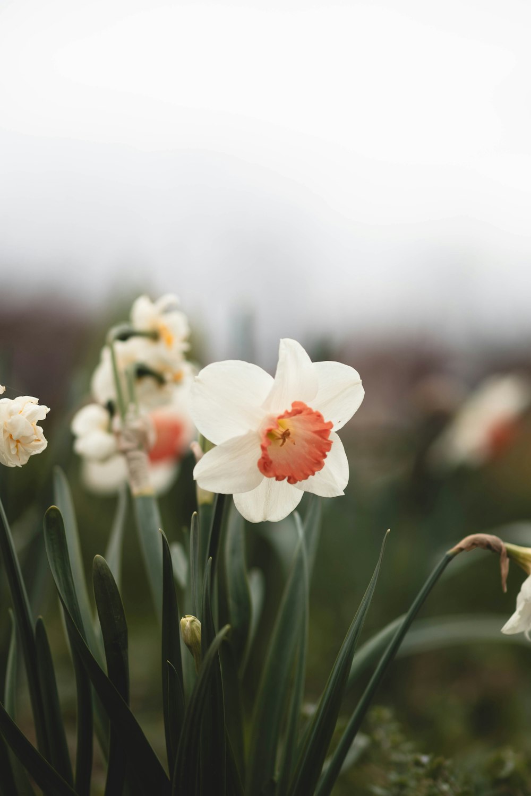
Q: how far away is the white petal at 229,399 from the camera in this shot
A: 38 centimeters.
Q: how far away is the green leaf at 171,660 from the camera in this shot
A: 40 centimeters.
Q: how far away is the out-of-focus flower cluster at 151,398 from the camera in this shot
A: 54 centimeters.
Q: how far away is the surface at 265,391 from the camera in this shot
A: 39 centimeters.
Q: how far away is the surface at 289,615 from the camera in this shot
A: 48 centimeters.
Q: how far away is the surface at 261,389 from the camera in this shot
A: 39 centimeters.
